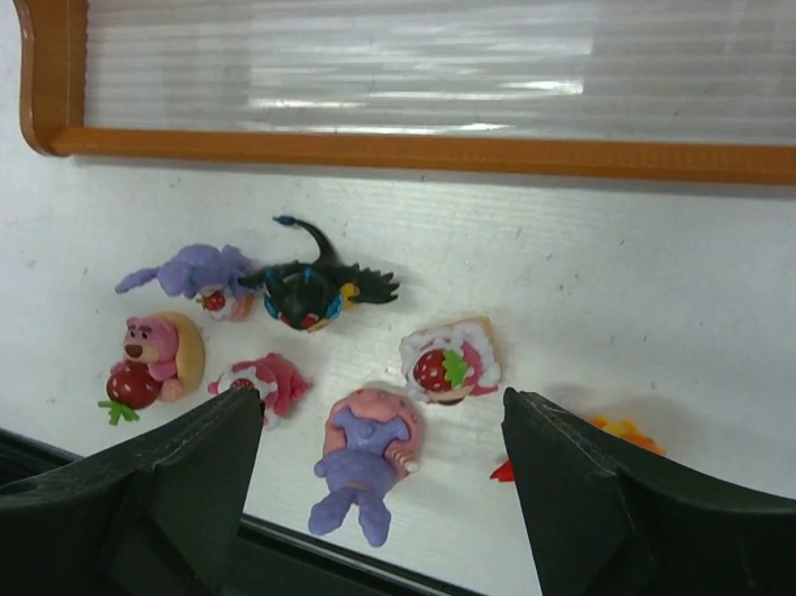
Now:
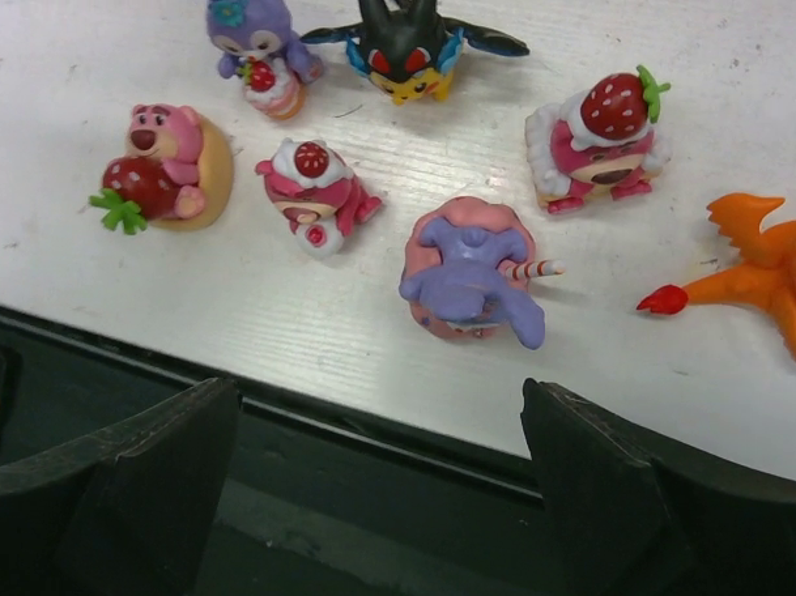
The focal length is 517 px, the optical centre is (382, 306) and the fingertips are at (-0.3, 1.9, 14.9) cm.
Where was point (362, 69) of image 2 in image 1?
[275, 317]
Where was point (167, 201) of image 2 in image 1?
[153, 396]
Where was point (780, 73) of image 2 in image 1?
[594, 296]
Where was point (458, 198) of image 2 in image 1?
[359, 390]
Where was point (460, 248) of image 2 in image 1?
[356, 437]
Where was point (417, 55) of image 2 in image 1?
[308, 319]
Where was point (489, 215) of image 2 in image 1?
[379, 408]
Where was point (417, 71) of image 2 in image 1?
[311, 325]
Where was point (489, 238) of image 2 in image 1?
[377, 429]
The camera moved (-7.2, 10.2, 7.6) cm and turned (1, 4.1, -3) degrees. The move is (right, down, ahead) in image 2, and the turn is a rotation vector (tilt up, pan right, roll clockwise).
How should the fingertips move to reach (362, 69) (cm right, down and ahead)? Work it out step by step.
Match in image 1: (275, 317)
Lens distortion: small
Corrected for the turn = (275, 317) rotated by (-1, -4.1, 3) degrees = (235, 320)
Shift in y = 320 - 69 = 251 px
Pixels from centre = 320 - 306 = 14 px
Depth = (focal length * move down - pixels from centre * move ahead) / shift = (517 * 10.2 - 14 * 7.6) / 251 = (5273.4 - 106.4) / 251 = 5167 / 251 = 20.6 cm
Right of the camera = (x - centre x) * depth / focal length = (362 - 382) * 20.6 / 517 = -0.8 cm
Down from the camera = (y - centre y) * depth / focal length = (69 - 306) * 20.6 / 517 = -9.4 cm
From the fingertips = (right, down, depth) - fingertips = (-0.8, -9.4, 20.6) - (-0.3, 1.9, 14.9) = (-0.5, -11.3, 5.7) cm
Would closing now pinch that exact spot? no
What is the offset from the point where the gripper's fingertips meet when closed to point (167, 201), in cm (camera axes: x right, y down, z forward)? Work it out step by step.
Match in image 1: (153, 396)
Lens distortion: small
Corrected for the turn = (153, 396) rotated by (-1, -4.1, 3) degrees = (102, 395)
Shift in y = 395 - 201 = 194 px
Pixels from centre = 395 - 306 = 89 px
Depth = (focal length * move down - pixels from centre * move ahead) / shift = (517 * 10.2 - 89 * 7.6) / 194 = (5273.4 - 676.4) / 194 = 4597 / 194 = 23.7 cm
Right of the camera = (x - centre x) * depth / focal length = (167 - 382) * 23.7 / 517 = -9.9 cm
Down from the camera = (y - centre y) * depth / focal length = (201 - 306) * 23.7 / 517 = -4.8 cm
From the fingertips = (right, down, depth) - fingertips = (-9.9, -4.8, 23.7) - (-0.3, 1.9, 14.9) = (-9.6, -6.7, 8.8) cm
Would closing now pinch that exact spot? no
